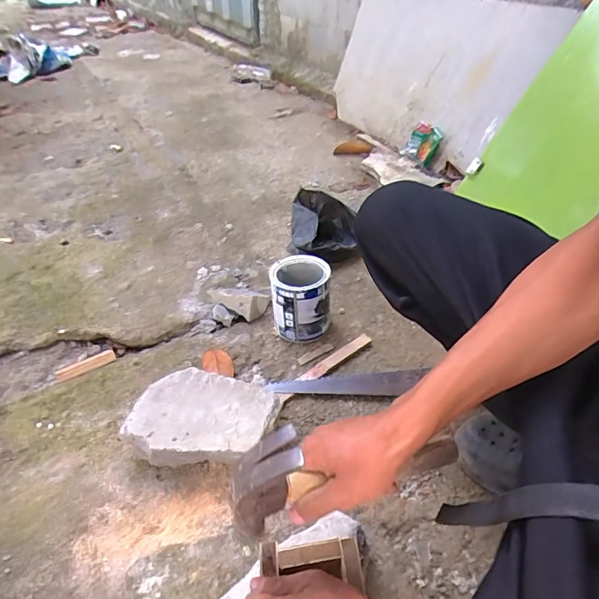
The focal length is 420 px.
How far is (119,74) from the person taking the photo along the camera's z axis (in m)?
2.159

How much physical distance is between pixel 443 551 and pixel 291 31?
95.99 inches

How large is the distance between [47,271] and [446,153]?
3.856ft

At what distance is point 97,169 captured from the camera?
53.10 inches

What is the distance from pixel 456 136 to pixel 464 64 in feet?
0.795

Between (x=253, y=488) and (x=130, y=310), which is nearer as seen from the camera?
(x=253, y=488)

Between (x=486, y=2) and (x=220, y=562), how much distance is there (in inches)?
62.25

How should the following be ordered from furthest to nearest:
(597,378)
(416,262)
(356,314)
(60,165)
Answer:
(60,165) → (356,314) → (416,262) → (597,378)

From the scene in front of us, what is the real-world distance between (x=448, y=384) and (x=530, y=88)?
873mm

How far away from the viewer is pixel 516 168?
0.946 meters

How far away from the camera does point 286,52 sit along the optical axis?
87.91 inches

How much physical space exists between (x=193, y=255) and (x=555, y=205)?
32.98 inches

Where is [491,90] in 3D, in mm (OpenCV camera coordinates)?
(585, -638, 1285)

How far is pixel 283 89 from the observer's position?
2082mm

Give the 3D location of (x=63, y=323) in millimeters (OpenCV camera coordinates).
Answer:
(-477, 48, 851)

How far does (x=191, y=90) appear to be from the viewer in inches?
76.96

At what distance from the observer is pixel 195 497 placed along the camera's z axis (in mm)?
585

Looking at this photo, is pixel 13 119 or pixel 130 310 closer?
pixel 130 310

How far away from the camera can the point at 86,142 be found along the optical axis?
1522mm

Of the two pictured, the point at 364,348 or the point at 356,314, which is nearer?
the point at 364,348

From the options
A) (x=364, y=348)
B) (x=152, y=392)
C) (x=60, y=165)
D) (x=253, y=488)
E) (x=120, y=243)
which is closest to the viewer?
(x=253, y=488)

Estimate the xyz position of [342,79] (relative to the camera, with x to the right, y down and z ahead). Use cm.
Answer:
(17.7, -90.9, 174.5)

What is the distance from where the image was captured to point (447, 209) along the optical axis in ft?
1.668
